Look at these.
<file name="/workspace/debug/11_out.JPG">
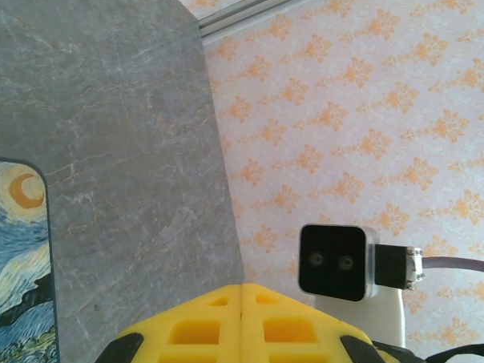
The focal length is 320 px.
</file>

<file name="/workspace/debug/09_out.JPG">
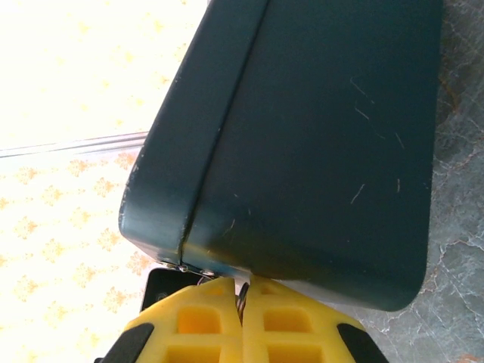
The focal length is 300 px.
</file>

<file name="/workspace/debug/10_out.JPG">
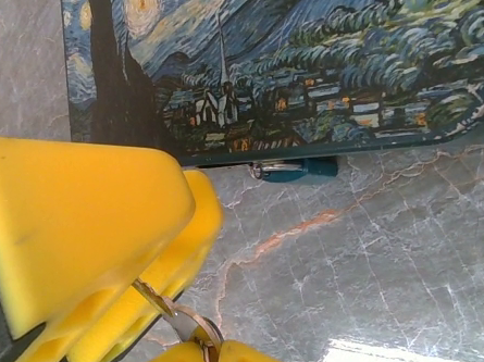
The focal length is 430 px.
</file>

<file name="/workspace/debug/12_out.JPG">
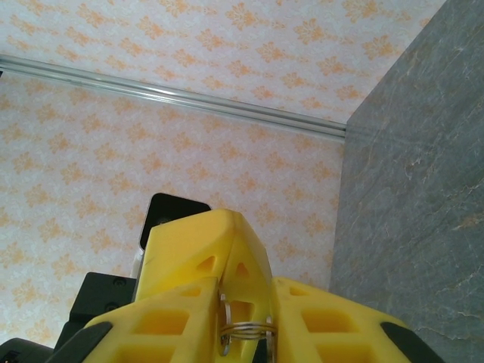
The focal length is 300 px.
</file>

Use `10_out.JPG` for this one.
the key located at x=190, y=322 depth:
9.1 centimetres.
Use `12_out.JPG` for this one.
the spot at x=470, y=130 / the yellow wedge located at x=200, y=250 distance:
33.2 centimetres.
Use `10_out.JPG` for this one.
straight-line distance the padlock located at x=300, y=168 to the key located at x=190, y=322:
9.3 centimetres.
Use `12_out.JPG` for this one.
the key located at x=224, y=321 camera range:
9.0 centimetres.
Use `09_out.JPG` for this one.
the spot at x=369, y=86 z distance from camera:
9.1 centimetres.
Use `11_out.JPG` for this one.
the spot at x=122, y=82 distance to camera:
38.6 centimetres.
